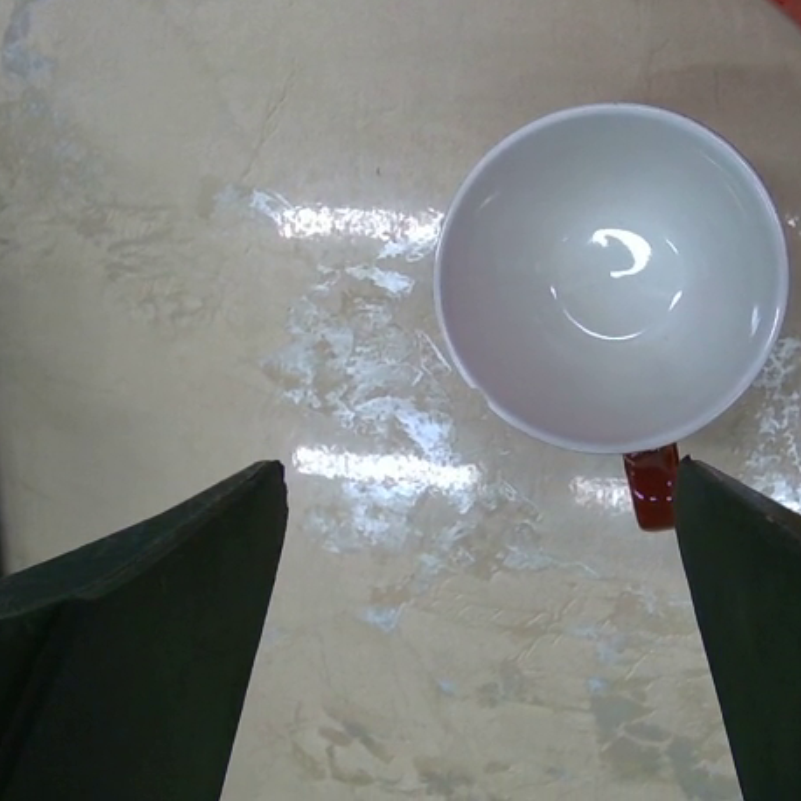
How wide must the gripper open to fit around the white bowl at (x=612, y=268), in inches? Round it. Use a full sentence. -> The real width of the white bowl at (x=612, y=268) is roughly 4 in.
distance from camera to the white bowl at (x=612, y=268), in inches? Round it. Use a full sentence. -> The z-distance from the camera to the white bowl at (x=612, y=268) is 12 in.
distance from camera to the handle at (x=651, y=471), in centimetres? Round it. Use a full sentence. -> From the lens, the handle at (x=651, y=471) is about 23 cm away.
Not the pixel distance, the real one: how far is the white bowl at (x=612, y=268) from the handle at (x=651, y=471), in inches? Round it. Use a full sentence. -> The white bowl at (x=612, y=268) and the handle at (x=651, y=471) sit about 4 in from each other.
